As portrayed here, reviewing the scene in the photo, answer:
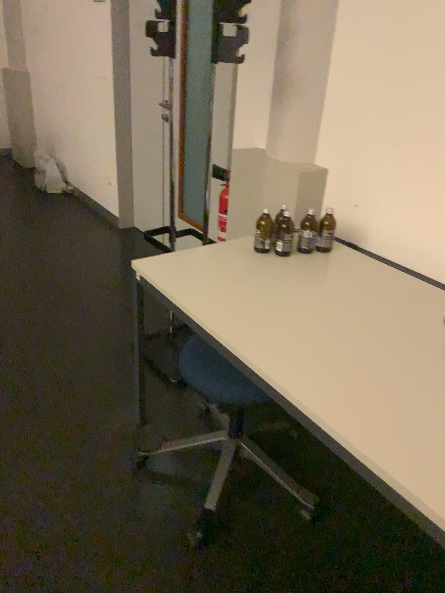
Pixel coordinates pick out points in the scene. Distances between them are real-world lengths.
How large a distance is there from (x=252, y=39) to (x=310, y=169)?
26.6 inches

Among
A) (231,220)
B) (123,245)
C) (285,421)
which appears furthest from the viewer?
(123,245)

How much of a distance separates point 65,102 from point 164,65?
1531 millimetres

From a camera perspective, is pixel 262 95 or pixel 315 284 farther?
pixel 262 95

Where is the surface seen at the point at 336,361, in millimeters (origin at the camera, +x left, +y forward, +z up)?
(-283, 1219, -177)

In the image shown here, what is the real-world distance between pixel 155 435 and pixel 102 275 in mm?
1499

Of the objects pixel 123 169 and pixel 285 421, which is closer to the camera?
pixel 285 421

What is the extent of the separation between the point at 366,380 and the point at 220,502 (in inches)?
32.3

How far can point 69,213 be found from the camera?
4227mm

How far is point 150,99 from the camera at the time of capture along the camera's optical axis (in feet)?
11.0

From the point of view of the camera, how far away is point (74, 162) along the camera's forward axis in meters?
4.37

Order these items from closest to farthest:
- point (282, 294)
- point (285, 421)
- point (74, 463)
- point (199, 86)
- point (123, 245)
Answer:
point (282, 294), point (74, 463), point (285, 421), point (199, 86), point (123, 245)

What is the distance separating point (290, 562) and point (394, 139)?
1.46m

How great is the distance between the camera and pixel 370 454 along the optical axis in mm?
958

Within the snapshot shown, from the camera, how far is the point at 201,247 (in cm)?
185

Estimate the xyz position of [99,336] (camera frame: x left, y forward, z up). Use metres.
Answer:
(0.63, 2.56, -0.24)

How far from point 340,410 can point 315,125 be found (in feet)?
4.47

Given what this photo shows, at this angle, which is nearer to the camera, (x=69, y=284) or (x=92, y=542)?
(x=92, y=542)

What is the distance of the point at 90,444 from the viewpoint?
189 cm

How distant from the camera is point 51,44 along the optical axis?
4176mm

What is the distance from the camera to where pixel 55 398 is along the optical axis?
6.91 feet

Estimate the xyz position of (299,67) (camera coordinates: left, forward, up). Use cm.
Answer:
(-31, 197, 89)

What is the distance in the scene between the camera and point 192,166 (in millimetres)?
3133
